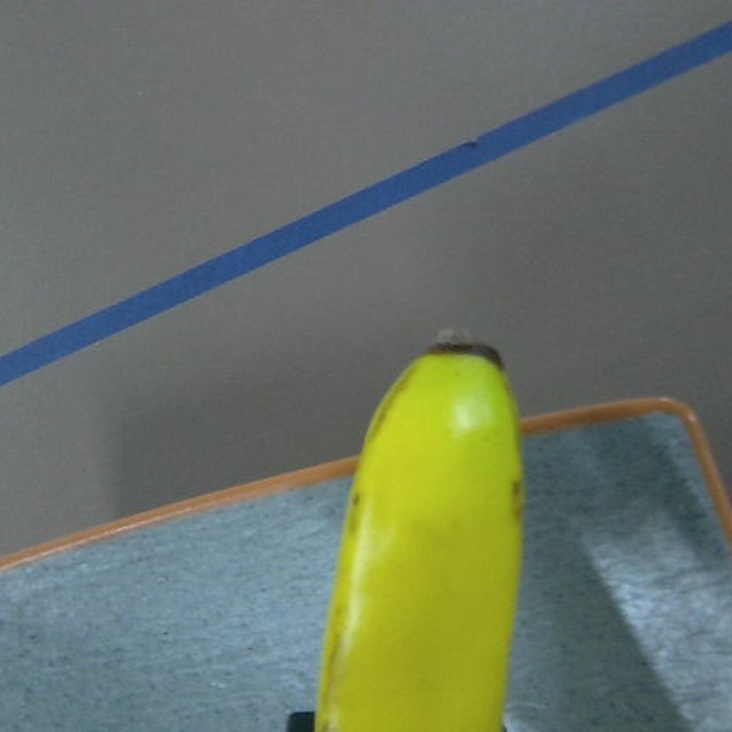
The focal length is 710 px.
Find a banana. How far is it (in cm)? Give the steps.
Pixel: (424, 598)
Edges: (344, 529), (520, 549)
Size in pixels = sqrt((520 - 344)^2 + (549 - 529)^2) = 177 px
Actual size ≈ 3.3 cm
Distance from the camera = focal length * actual size / size in pixels = 710 * 3.3 / 177 = 13.2 cm
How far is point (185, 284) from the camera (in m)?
0.25
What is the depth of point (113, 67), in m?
0.27
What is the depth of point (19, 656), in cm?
18.2
